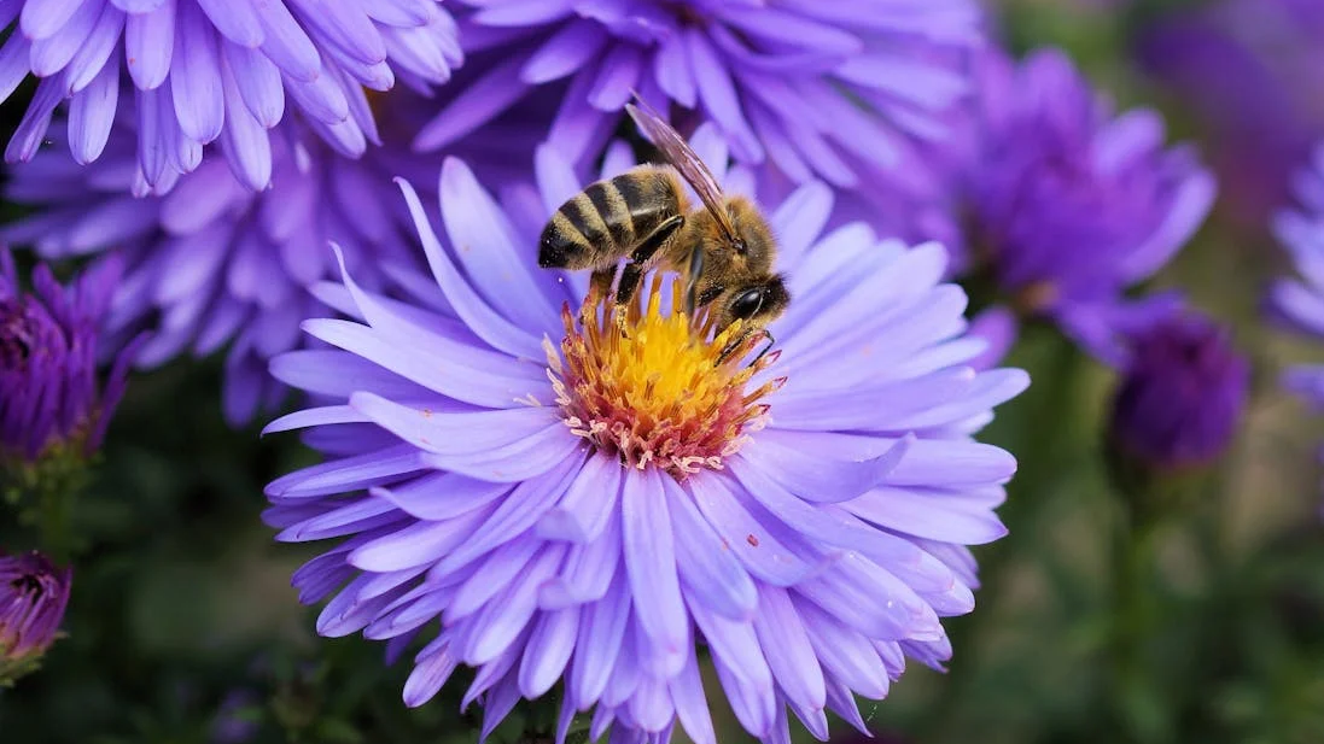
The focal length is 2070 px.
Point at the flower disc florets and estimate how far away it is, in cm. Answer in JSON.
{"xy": [658, 382], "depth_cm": 11.5}
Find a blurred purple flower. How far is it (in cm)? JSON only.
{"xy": [1073, 199], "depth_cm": 14.3}
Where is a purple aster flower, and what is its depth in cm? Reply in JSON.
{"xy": [646, 472], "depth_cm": 11.1}
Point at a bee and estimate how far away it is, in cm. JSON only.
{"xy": [672, 234], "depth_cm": 11.2}
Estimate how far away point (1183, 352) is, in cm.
13.7
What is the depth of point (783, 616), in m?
0.102
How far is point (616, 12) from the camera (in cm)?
11.8
